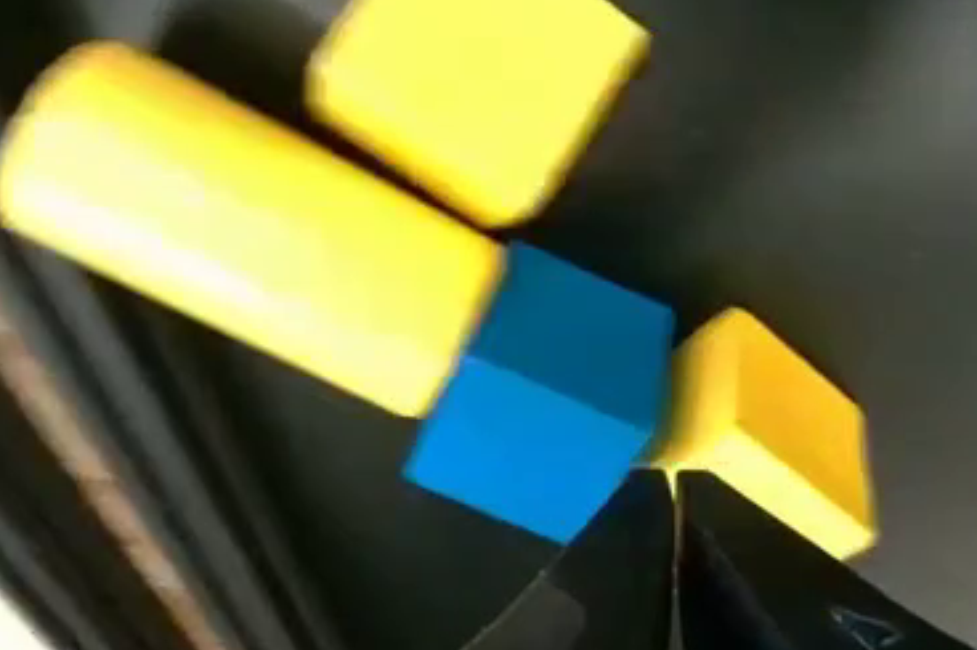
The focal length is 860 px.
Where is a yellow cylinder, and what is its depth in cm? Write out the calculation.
Location: (152, 181)
Endpoints: (20, 112), (466, 335)
Span in the image = sqrt((466 - 20)**2 + (335 - 112)**2) = 499 px
Actual span ~ 5.9 cm
Depth = focal length * actual span / span in the image = 860 * 5.9 / 499 = 10.2 cm
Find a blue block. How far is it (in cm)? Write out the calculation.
Location: (548, 409)
Endpoints: (499, 515), (604, 283)
Span in the image = sqrt((604 - 499)**2 + (515 - 283)**2) = 255 px
Actual span ~ 3.7 cm
Depth = focal length * actual span / span in the image = 860 * 3.7 / 255 = 12.5 cm
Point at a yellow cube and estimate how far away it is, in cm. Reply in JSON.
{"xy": [476, 54], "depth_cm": 10.4}
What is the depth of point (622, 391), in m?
0.12
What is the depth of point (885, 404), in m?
0.14
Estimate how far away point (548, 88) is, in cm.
10.6
